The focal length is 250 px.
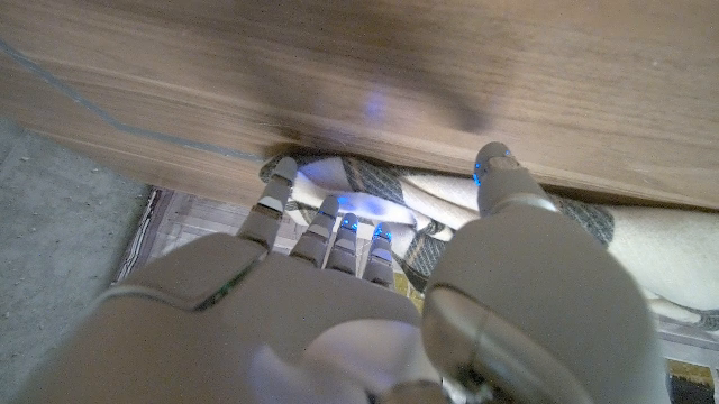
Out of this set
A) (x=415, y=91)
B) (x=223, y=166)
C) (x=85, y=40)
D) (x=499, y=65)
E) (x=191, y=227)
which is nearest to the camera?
(x=499, y=65)

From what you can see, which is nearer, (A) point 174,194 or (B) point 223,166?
(B) point 223,166

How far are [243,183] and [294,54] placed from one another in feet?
0.892

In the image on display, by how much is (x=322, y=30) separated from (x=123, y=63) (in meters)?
0.150

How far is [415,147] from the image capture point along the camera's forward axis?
17.3cm

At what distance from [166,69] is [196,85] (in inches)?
0.65

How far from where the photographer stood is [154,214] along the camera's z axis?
0.515 meters

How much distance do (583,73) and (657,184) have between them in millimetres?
105

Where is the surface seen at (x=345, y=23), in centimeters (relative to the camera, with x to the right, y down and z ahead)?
(-0.8, -7.1, 10.2)

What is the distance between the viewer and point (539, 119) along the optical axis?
4.90 inches

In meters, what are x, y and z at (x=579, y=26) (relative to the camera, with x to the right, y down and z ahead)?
(0.072, -0.057, 0.084)

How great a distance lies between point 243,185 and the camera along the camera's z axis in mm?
366

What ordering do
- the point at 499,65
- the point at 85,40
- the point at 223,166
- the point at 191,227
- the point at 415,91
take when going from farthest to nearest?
the point at 191,227
the point at 223,166
the point at 85,40
the point at 415,91
the point at 499,65

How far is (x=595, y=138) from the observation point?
0.127 metres

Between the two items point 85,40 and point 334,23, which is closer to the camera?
point 334,23

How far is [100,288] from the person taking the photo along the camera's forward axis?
1.670 feet

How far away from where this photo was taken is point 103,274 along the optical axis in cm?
50.9

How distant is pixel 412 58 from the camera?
11.0cm

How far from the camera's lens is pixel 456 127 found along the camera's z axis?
0.144 metres

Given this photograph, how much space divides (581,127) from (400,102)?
0.089 meters

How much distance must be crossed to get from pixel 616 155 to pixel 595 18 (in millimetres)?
86

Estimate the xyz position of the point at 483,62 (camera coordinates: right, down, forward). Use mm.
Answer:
(49, -56, 103)

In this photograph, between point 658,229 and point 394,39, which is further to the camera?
point 658,229
